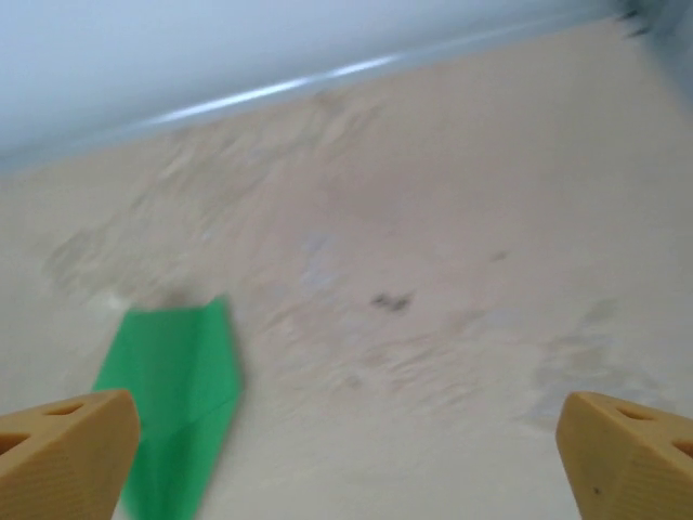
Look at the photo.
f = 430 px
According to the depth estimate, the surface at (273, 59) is 53 cm from the camera.
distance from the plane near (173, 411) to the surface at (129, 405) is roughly 28 cm
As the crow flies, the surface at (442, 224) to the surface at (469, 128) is 12 cm.
